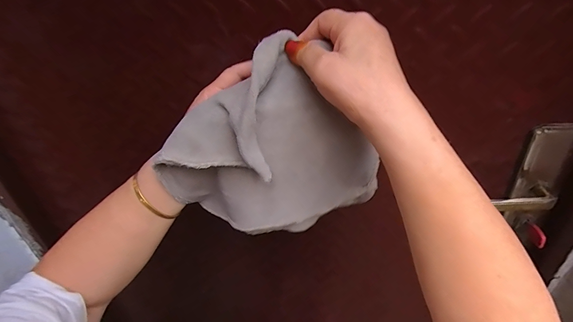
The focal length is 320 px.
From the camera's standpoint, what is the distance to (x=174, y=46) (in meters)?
0.40

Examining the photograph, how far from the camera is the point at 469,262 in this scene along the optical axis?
0.21 metres

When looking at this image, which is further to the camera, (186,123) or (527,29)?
(527,29)

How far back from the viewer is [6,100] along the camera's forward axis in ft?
1.49

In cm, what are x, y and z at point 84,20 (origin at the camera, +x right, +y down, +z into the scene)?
(-24.0, -16.8, 37.6)

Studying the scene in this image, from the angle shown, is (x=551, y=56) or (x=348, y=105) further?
(x=551, y=56)

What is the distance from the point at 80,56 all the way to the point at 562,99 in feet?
2.11

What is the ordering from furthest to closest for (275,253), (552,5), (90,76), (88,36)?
(275,253) → (90,76) → (88,36) → (552,5)

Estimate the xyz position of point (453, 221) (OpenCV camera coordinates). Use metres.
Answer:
(0.112, 0.040, 0.211)

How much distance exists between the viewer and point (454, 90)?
0.42 metres

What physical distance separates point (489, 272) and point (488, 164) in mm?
328

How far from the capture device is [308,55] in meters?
0.24

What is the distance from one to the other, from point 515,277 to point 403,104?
131 mm

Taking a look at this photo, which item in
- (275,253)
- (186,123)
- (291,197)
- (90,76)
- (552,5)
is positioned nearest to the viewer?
(186,123)

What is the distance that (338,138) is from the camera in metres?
0.30

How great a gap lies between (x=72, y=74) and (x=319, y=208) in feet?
1.32

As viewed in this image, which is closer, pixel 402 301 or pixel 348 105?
pixel 348 105

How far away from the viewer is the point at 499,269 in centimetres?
20.2

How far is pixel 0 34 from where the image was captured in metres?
0.39

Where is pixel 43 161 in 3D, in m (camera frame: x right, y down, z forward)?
(-0.406, 0.001, 0.528)

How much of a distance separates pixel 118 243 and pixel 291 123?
0.23 m

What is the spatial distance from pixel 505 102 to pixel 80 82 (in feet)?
1.96

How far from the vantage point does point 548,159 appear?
1.493 feet
